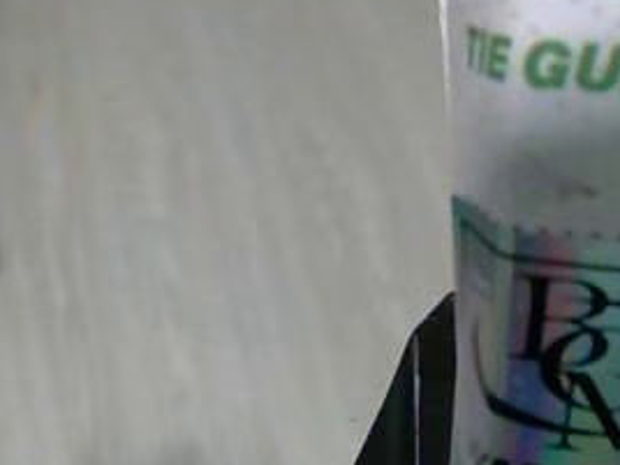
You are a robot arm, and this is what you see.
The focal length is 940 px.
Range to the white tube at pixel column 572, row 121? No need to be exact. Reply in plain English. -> Roughly 51 mm from the viewpoint.
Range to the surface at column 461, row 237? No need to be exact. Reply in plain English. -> Roughly 60 mm from the viewpoint.
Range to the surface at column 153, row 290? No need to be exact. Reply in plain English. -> Roughly 839 mm from the viewpoint.
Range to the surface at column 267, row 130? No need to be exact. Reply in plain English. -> Roughly 906 mm from the viewpoint.
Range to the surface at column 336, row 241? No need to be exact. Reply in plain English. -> Roughly 847 mm from the viewpoint.
